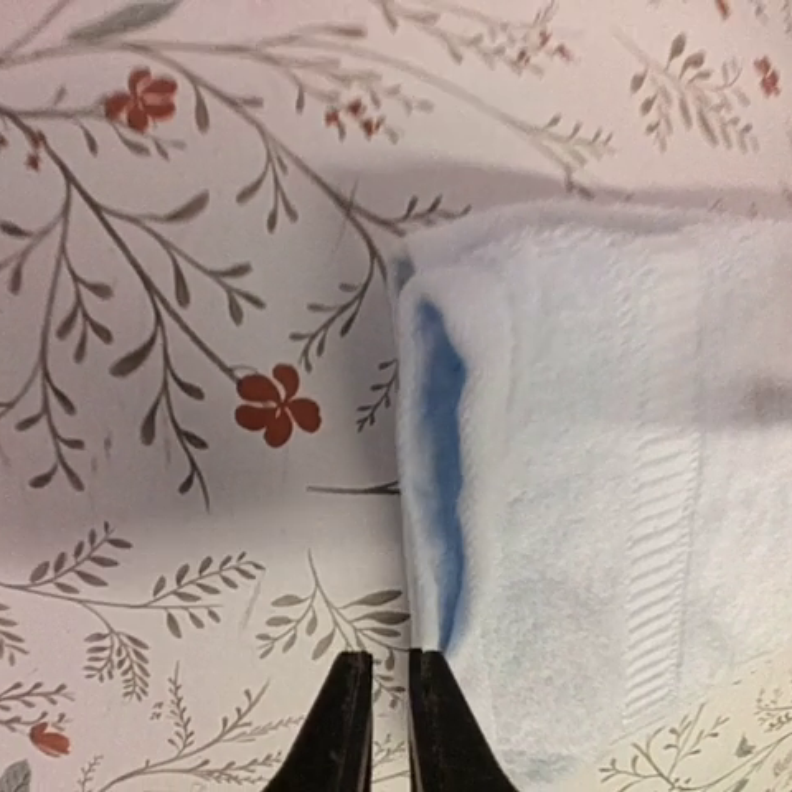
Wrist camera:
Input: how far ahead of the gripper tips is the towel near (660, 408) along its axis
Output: The towel near (660, 408): 66 mm.
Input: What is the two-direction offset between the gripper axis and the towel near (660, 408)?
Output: Move 75 mm to the right and 20 mm up.
